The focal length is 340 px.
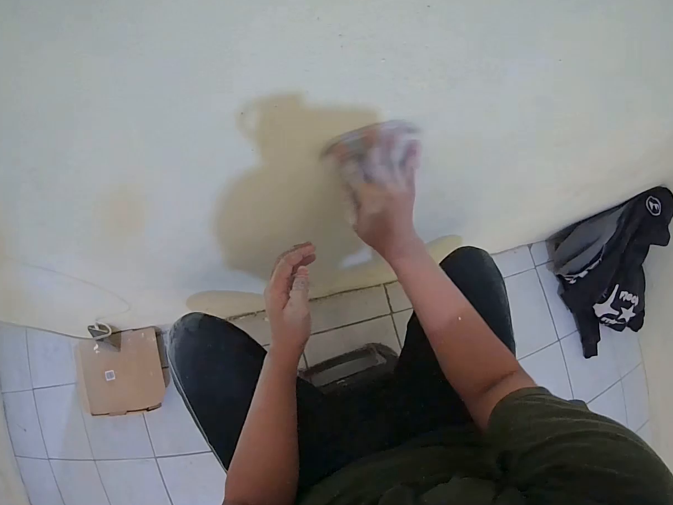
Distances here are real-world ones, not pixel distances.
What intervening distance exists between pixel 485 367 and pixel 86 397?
1.134 m

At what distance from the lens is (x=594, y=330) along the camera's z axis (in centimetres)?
98.9

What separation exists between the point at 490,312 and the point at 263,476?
1.525 ft

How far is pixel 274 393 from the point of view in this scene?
40.4 cm

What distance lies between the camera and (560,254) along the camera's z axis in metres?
1.023

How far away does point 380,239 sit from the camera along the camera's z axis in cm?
42.0

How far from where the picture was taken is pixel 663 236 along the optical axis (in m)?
0.766

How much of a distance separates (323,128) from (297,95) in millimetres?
53

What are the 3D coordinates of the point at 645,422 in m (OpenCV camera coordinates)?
(1.420, 0.780, 0.926)

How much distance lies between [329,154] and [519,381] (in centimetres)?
36.2

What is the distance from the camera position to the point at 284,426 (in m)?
0.393

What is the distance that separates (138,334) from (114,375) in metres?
0.163

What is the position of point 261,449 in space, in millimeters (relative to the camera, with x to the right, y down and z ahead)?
(-98, 249, 375)

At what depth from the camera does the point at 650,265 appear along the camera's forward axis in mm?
856

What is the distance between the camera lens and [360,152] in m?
0.362

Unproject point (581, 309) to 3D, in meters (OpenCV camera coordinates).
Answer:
(0.894, 0.205, 1.003)

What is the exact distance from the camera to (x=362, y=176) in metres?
0.383
